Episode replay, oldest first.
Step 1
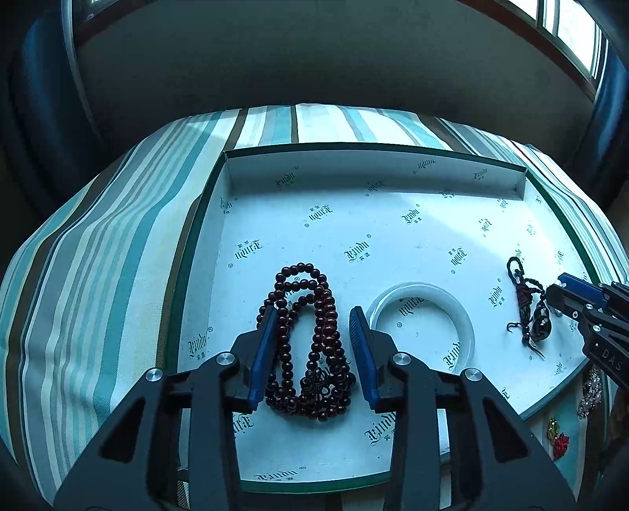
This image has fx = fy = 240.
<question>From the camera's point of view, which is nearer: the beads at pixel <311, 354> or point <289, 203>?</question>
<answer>The beads at pixel <311, 354>.</answer>
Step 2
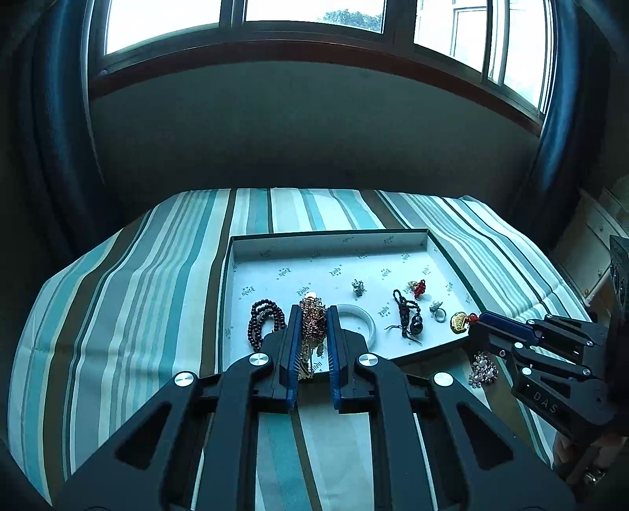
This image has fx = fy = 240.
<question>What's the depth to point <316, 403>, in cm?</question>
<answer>20.7 centimeters.</answer>
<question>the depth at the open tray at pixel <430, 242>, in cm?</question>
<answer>38.8 centimeters.</answer>
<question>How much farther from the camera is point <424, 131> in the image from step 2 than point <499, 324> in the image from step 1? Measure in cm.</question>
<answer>60.8 centimeters.</answer>
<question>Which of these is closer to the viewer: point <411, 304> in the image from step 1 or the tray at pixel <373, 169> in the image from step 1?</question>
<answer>Point <411, 304> in the image from step 1.</answer>
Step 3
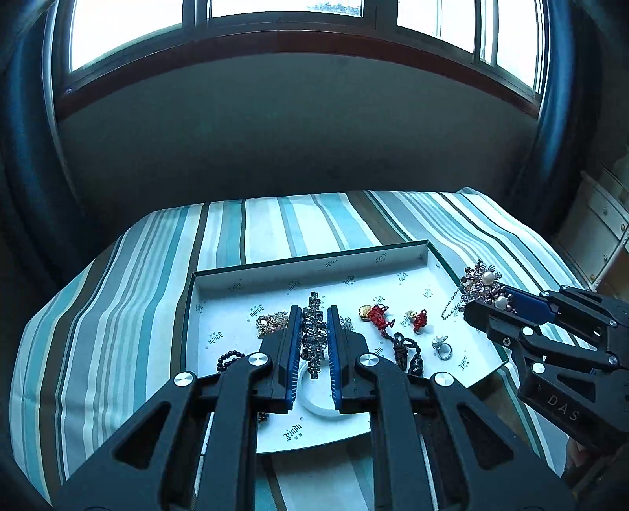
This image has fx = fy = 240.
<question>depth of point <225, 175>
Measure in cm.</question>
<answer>66.5 centimeters.</answer>
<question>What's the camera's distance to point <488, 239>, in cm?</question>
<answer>40.7 centimeters.</answer>
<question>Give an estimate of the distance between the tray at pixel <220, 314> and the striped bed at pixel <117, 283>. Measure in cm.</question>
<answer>22.9 centimeters.</answer>
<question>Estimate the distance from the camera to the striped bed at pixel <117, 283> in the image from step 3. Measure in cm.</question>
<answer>31.2 centimeters.</answer>
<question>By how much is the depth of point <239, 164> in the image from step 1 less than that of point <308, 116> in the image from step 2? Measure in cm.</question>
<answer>47.5 centimeters.</answer>
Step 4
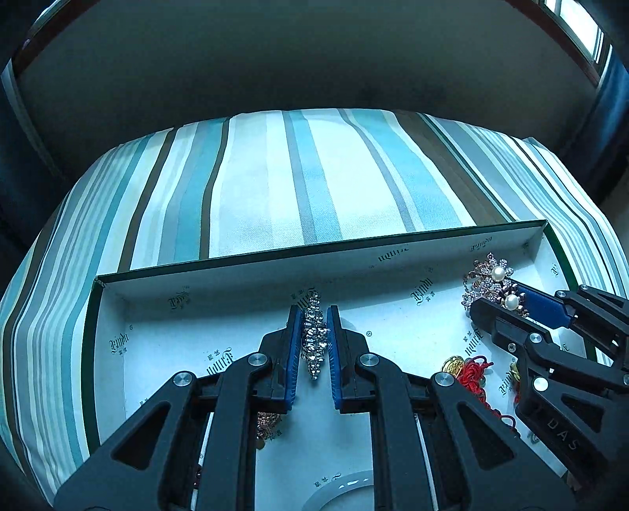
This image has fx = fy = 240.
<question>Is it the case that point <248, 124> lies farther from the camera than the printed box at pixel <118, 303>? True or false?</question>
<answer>True.</answer>
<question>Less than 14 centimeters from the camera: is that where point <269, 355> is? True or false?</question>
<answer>True.</answer>
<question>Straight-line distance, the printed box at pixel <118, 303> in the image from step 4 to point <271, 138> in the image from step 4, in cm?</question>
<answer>20.1 centimeters.</answer>
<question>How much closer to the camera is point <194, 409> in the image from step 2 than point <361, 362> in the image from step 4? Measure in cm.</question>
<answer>2.2 centimeters.</answer>
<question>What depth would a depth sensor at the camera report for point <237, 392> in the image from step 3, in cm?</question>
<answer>6.1 centimeters.</answer>
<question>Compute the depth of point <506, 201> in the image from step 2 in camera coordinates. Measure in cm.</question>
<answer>101.9 centimeters.</answer>
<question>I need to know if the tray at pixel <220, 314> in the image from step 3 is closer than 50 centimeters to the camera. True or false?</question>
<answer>True.</answer>
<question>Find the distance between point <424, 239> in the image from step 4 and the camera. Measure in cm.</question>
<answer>12.2 centimeters.</answer>
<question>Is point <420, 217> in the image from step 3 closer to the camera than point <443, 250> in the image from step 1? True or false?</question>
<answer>False.</answer>
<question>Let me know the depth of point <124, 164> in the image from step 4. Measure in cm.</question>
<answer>23.8 centimeters.</answer>
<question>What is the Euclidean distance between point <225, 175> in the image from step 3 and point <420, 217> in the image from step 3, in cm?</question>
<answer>54.8 centimeters.</answer>
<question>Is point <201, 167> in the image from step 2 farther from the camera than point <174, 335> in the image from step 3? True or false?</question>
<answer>True.</answer>
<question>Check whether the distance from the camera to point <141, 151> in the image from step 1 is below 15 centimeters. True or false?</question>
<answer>False.</answer>
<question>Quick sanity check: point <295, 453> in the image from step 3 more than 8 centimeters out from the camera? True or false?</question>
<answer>True.</answer>
